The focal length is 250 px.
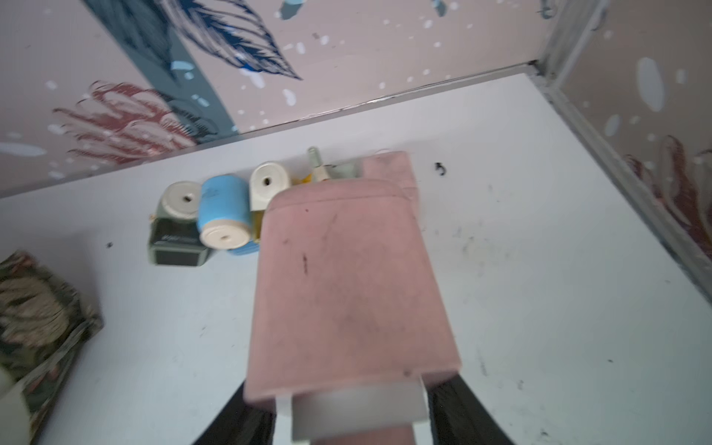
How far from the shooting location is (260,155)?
0.413 meters

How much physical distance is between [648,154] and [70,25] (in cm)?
77.2

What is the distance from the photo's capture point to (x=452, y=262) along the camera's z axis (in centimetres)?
28.9

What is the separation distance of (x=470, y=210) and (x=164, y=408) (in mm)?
399

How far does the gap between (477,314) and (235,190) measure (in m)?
0.290

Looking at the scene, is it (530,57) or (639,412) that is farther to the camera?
(530,57)

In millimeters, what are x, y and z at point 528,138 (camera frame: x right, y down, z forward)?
(247, -107, 352)

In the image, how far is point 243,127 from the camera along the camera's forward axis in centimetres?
46.5

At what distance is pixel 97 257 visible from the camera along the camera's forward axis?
14.29 inches

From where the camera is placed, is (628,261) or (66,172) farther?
(66,172)

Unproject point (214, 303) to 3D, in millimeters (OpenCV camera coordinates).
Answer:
(-170, 96, 306)

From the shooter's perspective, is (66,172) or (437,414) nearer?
(437,414)

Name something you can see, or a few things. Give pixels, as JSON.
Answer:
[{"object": "pink pencil sharpener", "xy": [347, 277]}]

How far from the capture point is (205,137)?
470mm

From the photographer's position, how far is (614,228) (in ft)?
0.923

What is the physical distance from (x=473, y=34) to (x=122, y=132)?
2.021 feet

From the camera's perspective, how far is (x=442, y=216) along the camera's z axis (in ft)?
1.042

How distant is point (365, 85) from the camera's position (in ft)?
1.448
